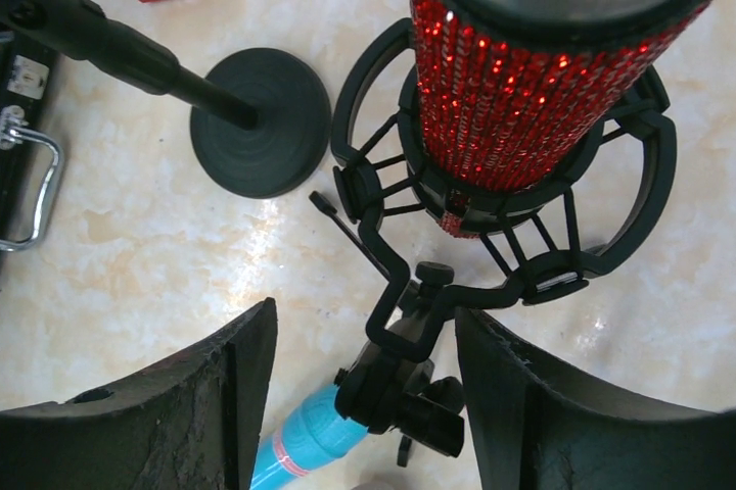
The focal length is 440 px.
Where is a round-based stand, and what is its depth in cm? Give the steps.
Position in the image: (258, 160)
Edges: (233, 192), (290, 55)
Apparent size = sqrt((290 - 233)**2 + (192 - 55)**2) = 148 px
True size ~ 10.6 cm
Depth = focal length * true size / apparent size = 440 * 10.6 / 148 = 31.5 cm
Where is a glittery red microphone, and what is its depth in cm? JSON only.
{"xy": [529, 65], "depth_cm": 5.6}
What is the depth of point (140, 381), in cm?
8.2
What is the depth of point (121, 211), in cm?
36.3
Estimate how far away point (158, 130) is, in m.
0.354
